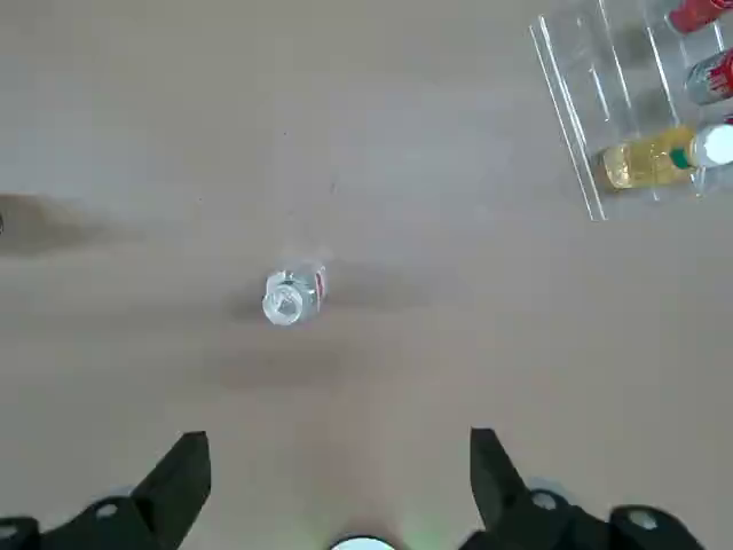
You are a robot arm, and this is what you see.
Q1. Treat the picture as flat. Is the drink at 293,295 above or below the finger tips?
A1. In the picture, the drink at 293,295 is above the finger tips.

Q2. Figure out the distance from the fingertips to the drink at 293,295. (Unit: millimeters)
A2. Looks like 322 mm.

